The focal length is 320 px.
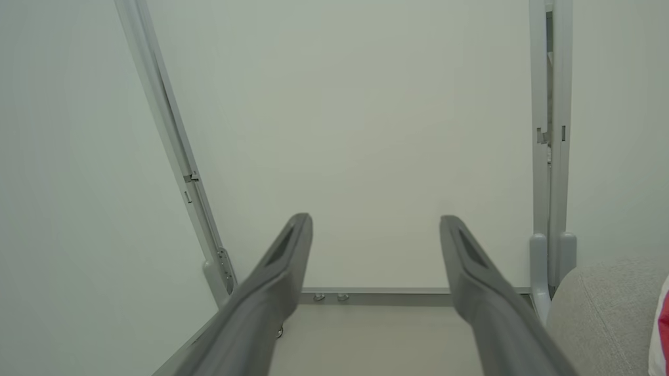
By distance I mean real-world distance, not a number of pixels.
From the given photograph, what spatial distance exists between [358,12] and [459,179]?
1.517 feet

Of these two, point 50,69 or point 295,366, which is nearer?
point 50,69

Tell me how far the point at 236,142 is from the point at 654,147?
1.023 m

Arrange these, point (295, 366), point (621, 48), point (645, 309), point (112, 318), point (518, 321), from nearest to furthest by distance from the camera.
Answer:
point (518, 321) → point (645, 309) → point (621, 48) → point (112, 318) → point (295, 366)

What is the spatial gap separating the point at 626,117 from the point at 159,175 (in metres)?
1.114

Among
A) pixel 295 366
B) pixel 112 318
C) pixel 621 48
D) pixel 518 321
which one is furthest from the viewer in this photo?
pixel 295 366

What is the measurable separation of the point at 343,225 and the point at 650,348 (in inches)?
28.26

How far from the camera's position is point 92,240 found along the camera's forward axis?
27.57 inches

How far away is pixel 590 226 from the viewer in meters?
0.706

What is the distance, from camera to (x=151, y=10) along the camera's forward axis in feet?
2.954

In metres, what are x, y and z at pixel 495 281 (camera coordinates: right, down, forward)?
(0.040, 0.024, 0.076)

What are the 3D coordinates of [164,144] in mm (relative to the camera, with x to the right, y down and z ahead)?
(-455, -116, 895)

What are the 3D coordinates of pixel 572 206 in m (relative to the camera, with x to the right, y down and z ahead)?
(0.563, 0.044, 0.709)

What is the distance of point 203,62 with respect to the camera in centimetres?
90.1

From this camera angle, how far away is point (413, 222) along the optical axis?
33.57 inches

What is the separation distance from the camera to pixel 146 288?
2.631 ft

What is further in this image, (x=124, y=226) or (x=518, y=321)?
(x=124, y=226)

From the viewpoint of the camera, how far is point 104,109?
75.3 centimetres

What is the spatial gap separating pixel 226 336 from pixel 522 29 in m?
0.804

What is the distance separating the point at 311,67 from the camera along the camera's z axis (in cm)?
81.3

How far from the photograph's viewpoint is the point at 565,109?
0.662 meters

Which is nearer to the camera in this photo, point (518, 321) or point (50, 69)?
point (518, 321)

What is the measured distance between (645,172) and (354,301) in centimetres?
85.2
